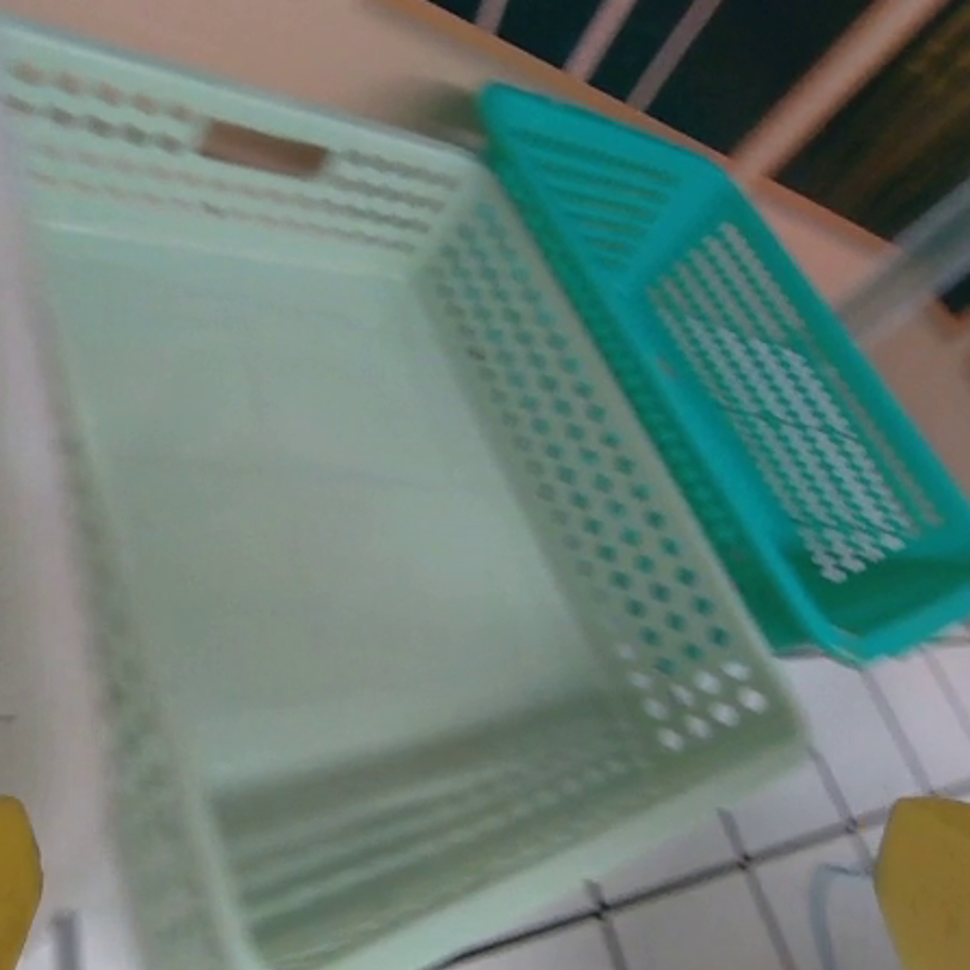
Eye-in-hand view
Estimate how much forward motion is left before the fingertips come level with the pale green basket seen at (558, 478). In inches, please. Leave out the unit.

12.8

Test item: indicate whether the pale green basket seen at (558, 478) is located left or right of the gripper.

right

